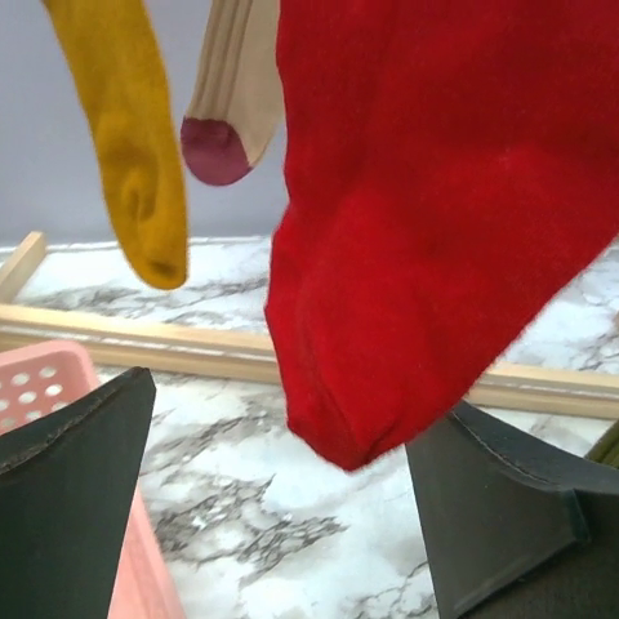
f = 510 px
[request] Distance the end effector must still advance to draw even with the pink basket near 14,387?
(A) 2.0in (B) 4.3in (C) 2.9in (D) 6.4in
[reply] (C)
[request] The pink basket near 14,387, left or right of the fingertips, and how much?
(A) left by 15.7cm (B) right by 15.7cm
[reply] (A)
